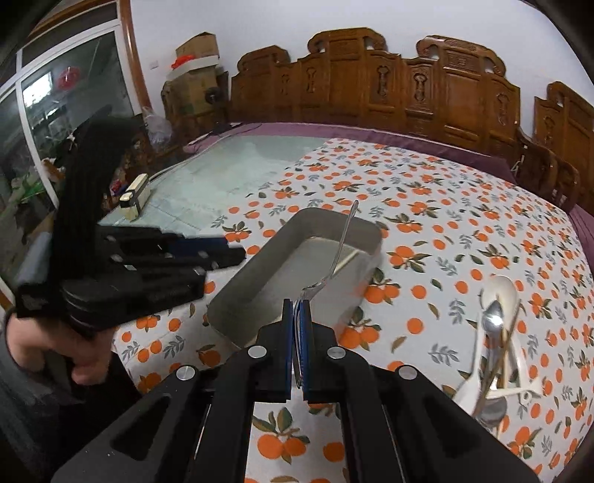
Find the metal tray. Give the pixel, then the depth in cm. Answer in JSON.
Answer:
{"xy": [237, 275], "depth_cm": 24.6}

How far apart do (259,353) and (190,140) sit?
6.152ft

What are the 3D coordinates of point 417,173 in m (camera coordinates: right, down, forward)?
(0.291, -0.185, 0.470)

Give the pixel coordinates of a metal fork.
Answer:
(343, 242)

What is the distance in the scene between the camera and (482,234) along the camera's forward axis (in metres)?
0.302

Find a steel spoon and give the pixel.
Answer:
(492,319)

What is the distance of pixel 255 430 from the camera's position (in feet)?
0.549

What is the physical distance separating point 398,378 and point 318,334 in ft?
0.134

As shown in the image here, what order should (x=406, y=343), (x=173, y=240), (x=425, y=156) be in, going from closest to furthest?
(x=173, y=240) → (x=406, y=343) → (x=425, y=156)

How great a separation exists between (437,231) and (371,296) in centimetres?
17.8

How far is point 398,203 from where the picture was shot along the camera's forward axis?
0.391 metres

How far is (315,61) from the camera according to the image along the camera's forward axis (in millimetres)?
1114

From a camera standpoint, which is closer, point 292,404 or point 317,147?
point 292,404

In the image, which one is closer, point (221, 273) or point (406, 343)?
point (406, 343)

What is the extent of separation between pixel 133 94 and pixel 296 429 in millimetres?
2510

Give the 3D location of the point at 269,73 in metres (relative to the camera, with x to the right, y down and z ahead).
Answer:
(-0.197, -1.331, 1.330)

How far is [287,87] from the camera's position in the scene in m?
1.317

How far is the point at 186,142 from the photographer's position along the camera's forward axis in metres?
1.549

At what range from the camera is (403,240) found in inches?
12.64

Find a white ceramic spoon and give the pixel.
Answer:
(501,293)

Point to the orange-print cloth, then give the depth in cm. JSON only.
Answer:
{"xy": [445, 230], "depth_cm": 32.3}

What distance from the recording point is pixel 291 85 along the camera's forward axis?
4.258 feet
